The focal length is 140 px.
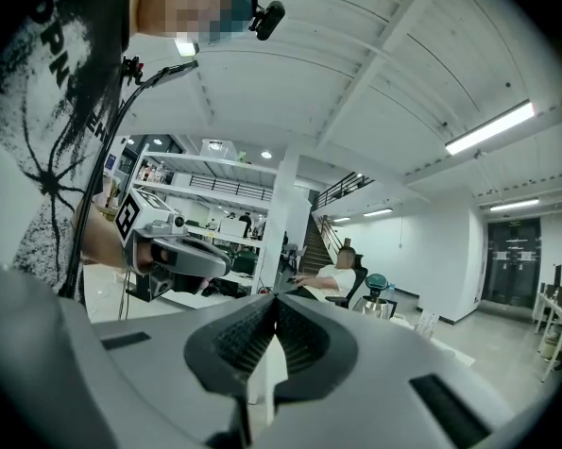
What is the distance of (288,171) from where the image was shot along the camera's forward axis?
2134mm

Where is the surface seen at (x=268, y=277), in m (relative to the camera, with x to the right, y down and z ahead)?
(-0.171, 0.745, 1.905)

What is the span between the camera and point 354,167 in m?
2.328

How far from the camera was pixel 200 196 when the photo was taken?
1.643 metres

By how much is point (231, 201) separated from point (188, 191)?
21.58 inches

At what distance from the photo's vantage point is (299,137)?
2215 mm

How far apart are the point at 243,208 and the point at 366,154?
240.4 centimetres

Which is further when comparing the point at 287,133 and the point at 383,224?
the point at 383,224

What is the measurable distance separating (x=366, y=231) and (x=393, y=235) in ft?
4.313

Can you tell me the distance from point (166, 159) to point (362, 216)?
630.8 centimetres

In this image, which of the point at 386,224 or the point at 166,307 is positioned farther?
the point at 386,224

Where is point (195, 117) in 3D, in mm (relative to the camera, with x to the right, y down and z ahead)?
(-1539, -1949, 1982)

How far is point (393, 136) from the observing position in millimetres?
1609

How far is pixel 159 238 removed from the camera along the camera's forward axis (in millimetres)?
143

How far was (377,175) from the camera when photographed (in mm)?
2379

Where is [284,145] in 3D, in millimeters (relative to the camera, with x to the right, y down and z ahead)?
(65, -1338, 2227)

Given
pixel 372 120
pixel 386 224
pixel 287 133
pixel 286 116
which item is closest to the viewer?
pixel 372 120

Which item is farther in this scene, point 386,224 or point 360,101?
point 386,224

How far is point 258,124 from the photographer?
6.953 feet

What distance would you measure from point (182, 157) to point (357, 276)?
2539 millimetres

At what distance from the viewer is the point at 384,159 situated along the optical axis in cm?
220.0

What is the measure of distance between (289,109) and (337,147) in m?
1.101

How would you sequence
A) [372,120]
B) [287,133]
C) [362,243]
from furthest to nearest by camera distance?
[362,243] → [287,133] → [372,120]
